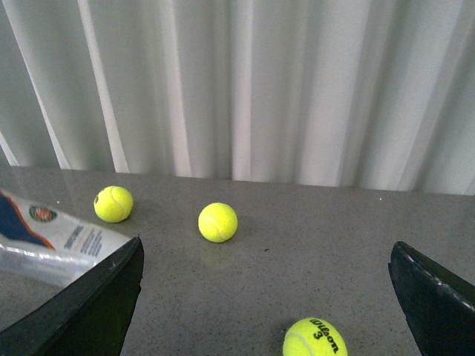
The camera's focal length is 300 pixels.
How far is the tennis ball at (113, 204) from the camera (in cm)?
55.8
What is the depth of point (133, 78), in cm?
63.9
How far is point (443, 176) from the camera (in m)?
0.68
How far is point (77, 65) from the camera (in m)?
0.64
